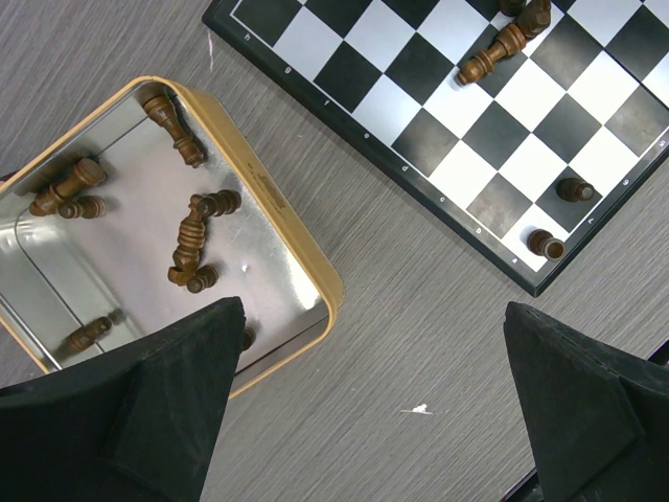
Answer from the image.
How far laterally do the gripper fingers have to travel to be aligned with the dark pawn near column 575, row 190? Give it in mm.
122mm right
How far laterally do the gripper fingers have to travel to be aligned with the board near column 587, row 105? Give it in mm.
133mm right
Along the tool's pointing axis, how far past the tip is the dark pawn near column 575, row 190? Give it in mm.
123mm
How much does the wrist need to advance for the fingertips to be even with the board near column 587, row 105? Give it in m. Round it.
0.17m
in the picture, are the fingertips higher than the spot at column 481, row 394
yes
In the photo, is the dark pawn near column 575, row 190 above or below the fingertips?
above
